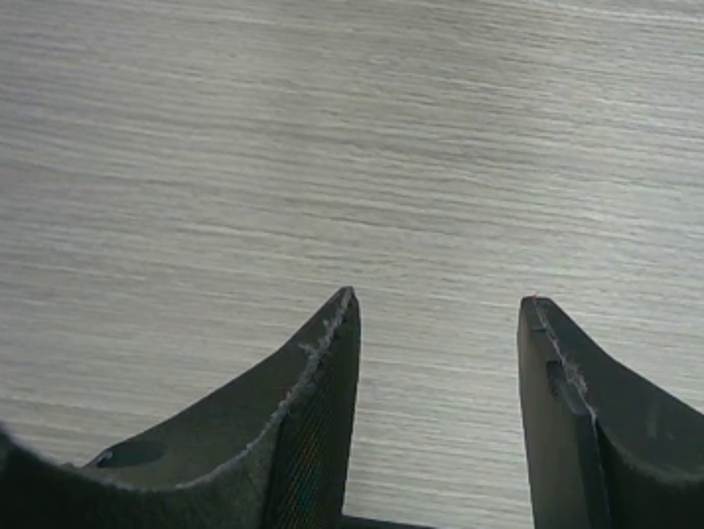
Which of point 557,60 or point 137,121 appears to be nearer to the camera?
point 557,60

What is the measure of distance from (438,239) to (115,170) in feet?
0.43

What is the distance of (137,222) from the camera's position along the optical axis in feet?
1.06

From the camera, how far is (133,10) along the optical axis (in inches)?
11.91

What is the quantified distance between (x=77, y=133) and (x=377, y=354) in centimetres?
14.8

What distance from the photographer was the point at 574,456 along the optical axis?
0.280ft

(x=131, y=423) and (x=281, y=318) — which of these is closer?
(x=281, y=318)

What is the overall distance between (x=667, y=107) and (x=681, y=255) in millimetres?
58

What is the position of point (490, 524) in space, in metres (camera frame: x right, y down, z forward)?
(0.059, 0.111, 0.333)

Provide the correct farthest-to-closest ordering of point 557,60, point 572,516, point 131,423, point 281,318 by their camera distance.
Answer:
1. point 131,423
2. point 281,318
3. point 557,60
4. point 572,516

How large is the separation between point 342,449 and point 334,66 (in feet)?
0.65

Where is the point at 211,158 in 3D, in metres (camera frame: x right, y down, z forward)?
(-0.054, -0.042, 0.312)

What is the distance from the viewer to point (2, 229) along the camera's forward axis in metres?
0.34

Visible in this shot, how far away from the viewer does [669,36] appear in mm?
269

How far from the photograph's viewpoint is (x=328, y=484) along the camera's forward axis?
0.369 ft

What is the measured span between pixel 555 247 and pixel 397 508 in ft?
0.43

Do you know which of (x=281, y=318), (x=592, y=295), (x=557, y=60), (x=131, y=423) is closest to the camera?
(x=557, y=60)

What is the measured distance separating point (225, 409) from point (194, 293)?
9.44 inches

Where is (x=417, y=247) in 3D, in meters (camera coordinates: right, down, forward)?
(0.026, -0.007, 0.307)

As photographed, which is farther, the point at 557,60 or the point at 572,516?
the point at 557,60

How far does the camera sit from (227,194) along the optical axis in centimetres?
31.5

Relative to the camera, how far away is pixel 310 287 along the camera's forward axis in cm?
31.9

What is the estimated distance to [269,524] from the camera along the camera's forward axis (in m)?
0.08
